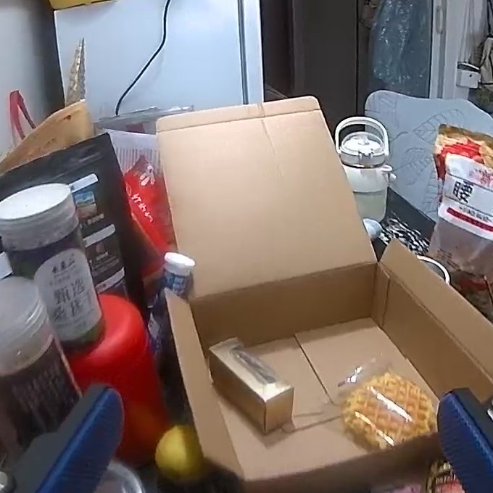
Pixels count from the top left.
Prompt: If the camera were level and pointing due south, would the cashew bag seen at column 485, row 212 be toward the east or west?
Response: West

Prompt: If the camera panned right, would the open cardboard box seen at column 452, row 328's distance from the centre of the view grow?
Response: No

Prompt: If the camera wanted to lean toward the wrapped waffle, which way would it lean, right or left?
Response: Right

